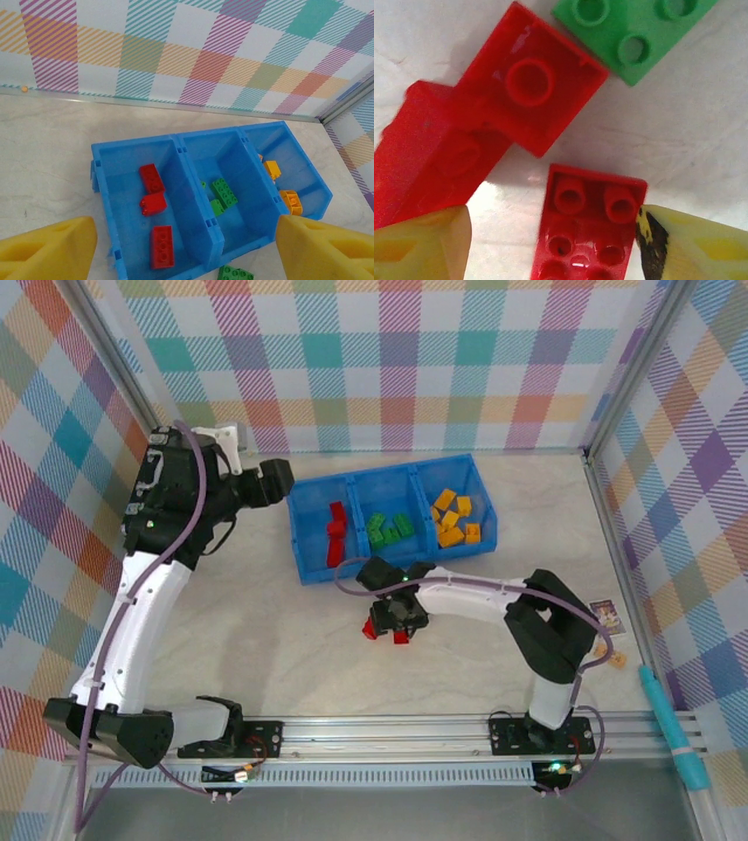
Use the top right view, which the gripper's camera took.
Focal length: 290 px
which way to nudge the arm for the red lego at <586, 228>, left or right right
